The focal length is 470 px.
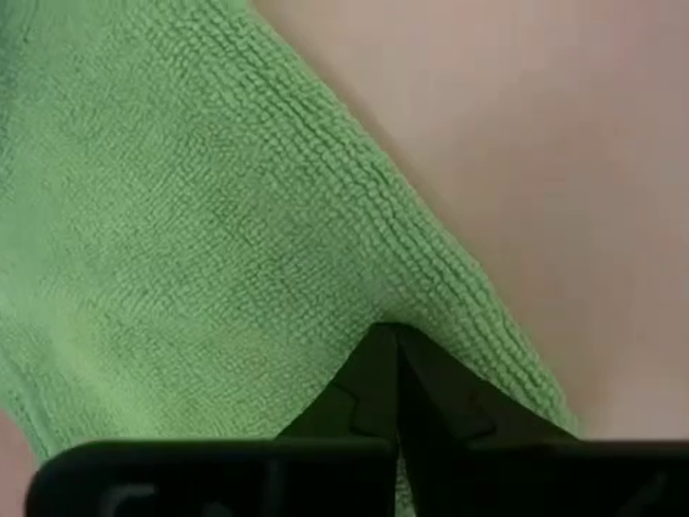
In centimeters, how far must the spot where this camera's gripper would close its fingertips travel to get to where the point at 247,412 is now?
4.4

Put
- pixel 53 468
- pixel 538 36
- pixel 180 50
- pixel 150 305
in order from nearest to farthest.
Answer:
pixel 53 468
pixel 538 36
pixel 180 50
pixel 150 305

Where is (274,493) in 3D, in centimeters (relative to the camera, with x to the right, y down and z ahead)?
(-0.5, 1.8, 3.6)

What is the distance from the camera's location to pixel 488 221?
87mm

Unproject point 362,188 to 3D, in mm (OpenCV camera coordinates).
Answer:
(4, -14, 92)

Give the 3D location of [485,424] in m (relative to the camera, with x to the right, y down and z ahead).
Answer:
(0.019, 0.022, 0.061)

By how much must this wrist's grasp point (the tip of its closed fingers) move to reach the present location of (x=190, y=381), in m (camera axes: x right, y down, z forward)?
(-0.053, 0.013, 0.012)

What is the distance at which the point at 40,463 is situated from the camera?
146 millimetres

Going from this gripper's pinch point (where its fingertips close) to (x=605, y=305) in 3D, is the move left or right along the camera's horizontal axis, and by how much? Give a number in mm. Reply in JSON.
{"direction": "right", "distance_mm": 35}

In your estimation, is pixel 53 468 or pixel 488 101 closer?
pixel 53 468

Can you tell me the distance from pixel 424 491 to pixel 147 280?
8.1cm

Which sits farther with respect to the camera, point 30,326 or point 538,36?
point 30,326

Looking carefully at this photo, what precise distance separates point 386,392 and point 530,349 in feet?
0.112

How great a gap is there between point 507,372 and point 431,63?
60 mm

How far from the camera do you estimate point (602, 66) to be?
7.5cm

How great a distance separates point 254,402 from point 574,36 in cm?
10.3

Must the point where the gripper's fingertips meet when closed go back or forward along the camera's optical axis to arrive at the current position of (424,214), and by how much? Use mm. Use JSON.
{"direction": "back", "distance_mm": 19}

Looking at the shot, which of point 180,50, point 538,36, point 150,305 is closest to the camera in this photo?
point 538,36

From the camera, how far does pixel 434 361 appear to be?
0.083 metres

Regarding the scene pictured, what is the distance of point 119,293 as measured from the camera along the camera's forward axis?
121 mm

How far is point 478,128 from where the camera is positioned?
0.274ft

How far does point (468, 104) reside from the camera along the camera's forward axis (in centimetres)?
8.3

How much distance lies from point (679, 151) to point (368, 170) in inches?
2.08

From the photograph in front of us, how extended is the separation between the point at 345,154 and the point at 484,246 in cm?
3.2

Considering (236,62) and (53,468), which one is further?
(236,62)

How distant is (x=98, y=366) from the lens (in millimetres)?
132

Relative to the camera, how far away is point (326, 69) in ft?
0.295
